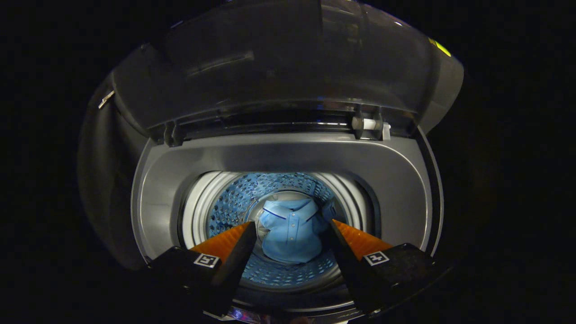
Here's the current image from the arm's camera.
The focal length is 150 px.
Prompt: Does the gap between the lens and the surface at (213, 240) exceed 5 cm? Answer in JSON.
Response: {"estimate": true}

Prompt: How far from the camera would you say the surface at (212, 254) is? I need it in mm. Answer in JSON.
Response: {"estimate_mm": 75}

